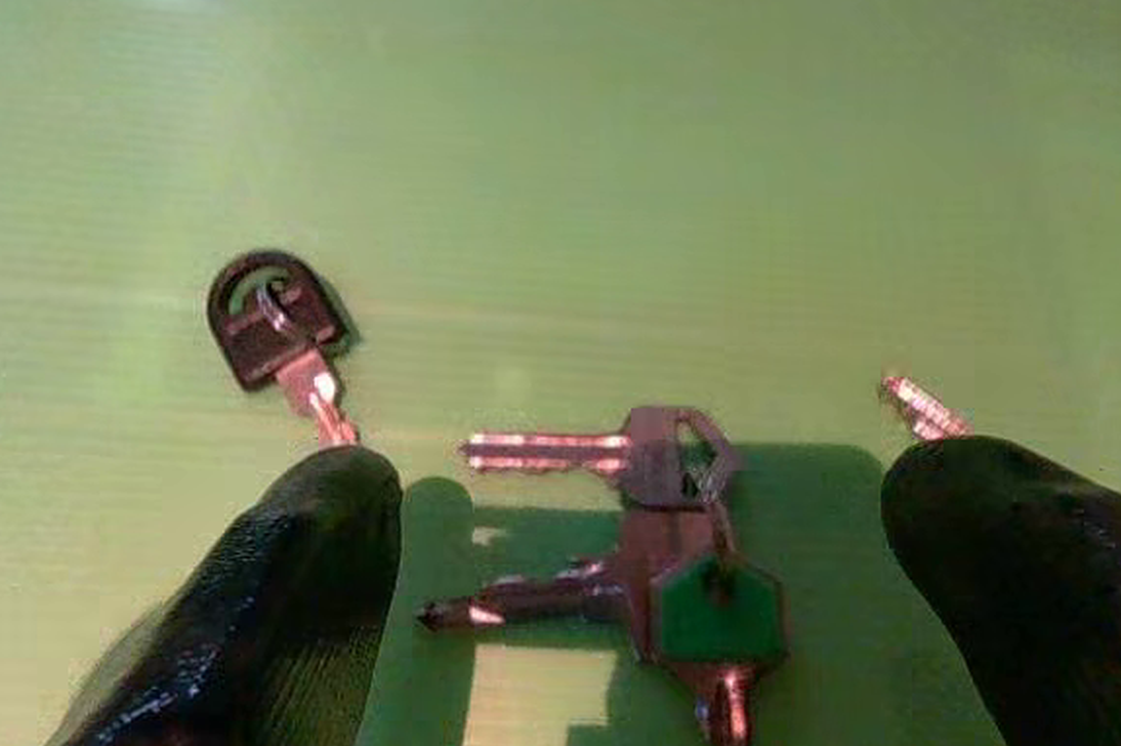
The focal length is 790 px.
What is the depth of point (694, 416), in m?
0.139
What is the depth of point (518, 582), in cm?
12.5
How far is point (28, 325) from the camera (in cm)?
13.2
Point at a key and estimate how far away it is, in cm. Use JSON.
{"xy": [670, 459], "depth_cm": 13.4}
